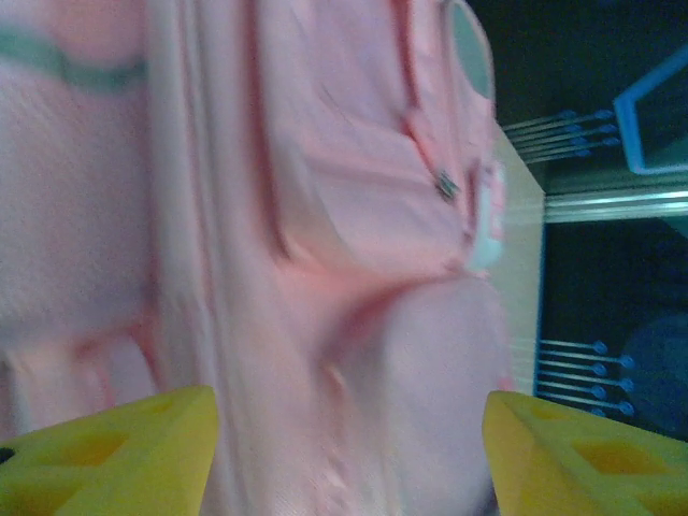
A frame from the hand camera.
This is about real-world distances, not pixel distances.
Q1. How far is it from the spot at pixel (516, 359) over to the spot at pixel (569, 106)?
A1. A straight line from the spot at pixel (516, 359) to the spot at pixel (569, 106) would be 36.4 centimeters long.

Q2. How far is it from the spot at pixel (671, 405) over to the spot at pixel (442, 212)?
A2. A straight line from the spot at pixel (671, 405) to the spot at pixel (442, 212) would be 68.8 centimeters long.

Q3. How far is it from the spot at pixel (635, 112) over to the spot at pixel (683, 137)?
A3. A straight line from the spot at pixel (635, 112) to the spot at pixel (683, 137) would be 9.5 centimeters long.

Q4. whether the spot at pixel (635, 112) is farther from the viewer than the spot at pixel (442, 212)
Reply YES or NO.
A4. YES

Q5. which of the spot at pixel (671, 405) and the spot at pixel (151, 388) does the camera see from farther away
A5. For the spot at pixel (671, 405) versus the spot at pixel (151, 388), the deeper object is the spot at pixel (671, 405).

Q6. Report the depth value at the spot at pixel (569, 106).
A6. The range from the camera to the spot at pixel (569, 106) is 52.8 centimeters.

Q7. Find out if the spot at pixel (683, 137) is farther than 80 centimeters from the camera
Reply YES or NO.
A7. NO

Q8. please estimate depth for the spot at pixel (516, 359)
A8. In this image, the depth of the spot at pixel (516, 359) is roughly 63.4 centimeters.

